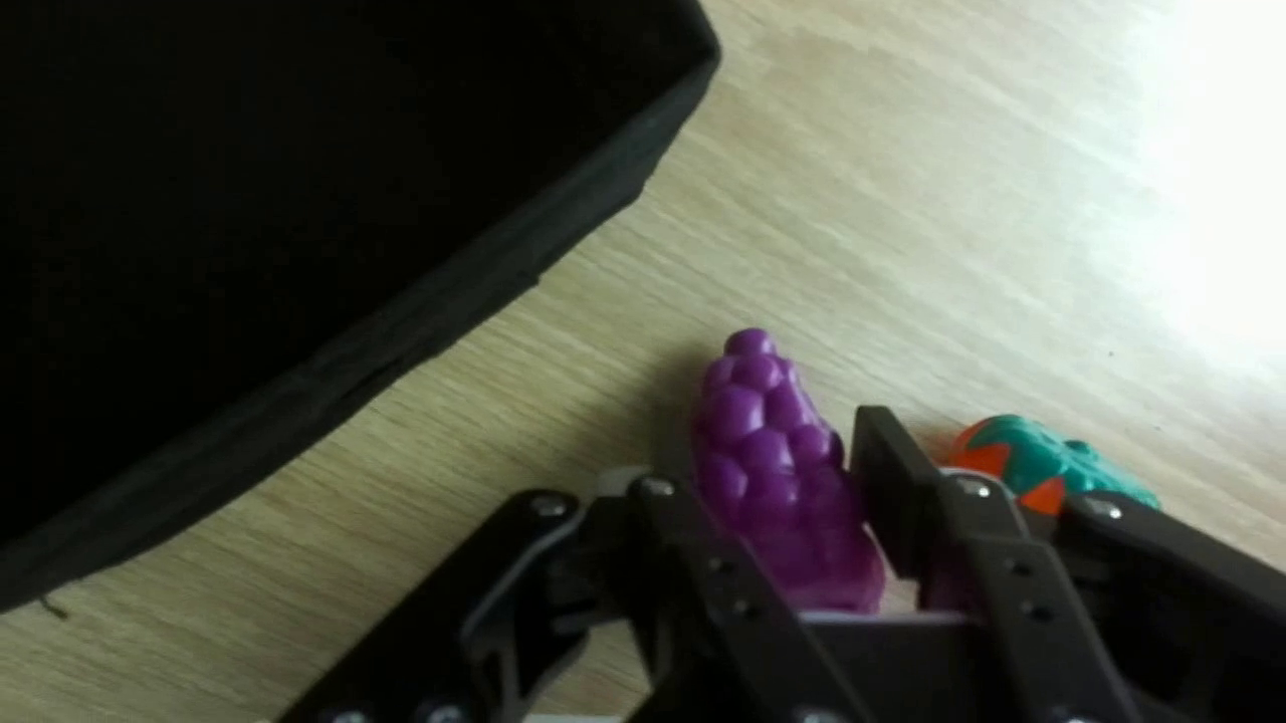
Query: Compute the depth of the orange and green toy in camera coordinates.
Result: ~16.0cm
